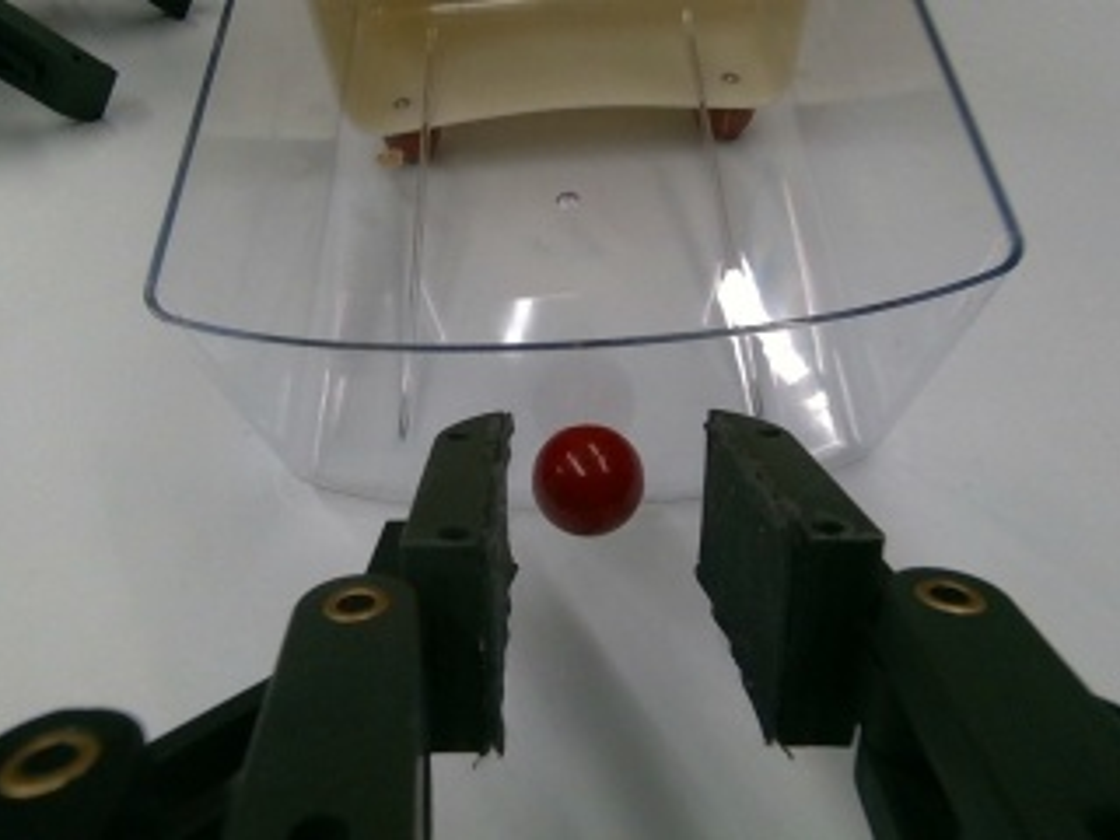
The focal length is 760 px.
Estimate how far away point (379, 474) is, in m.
0.149
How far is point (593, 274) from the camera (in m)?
0.195
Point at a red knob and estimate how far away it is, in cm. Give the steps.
Location: (586, 477)
Edges: (533, 481), (645, 481)
Size in the image = 645 - 533 = 112 px
Real size: about 1.5 cm
Depth = focal length * real size / size in the image = 760 * 1.5 / 112 = 10.2 cm
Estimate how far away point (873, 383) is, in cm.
12.2
